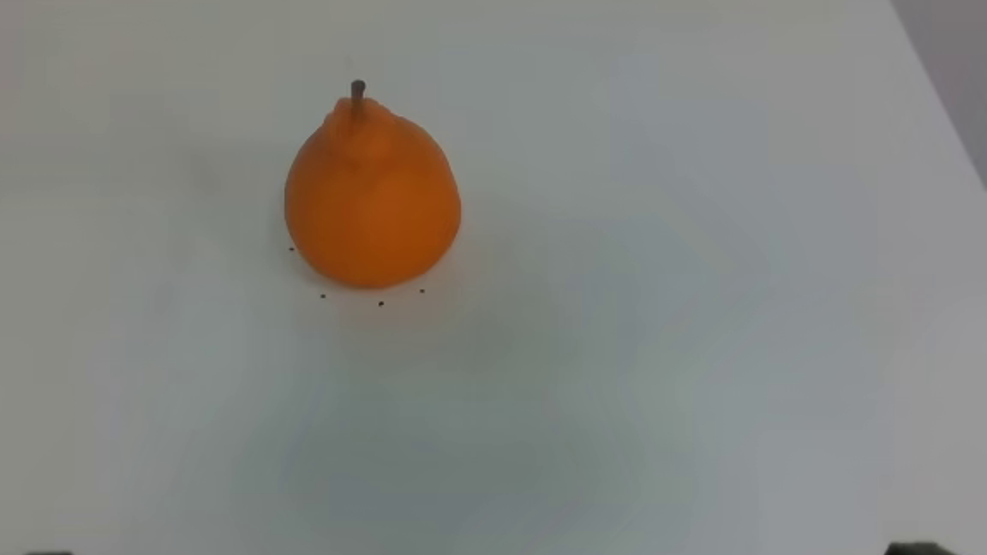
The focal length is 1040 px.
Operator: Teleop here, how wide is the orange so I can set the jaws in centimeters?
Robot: About 8.2 centimetres
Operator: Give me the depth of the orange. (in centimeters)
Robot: About 46.1 centimetres
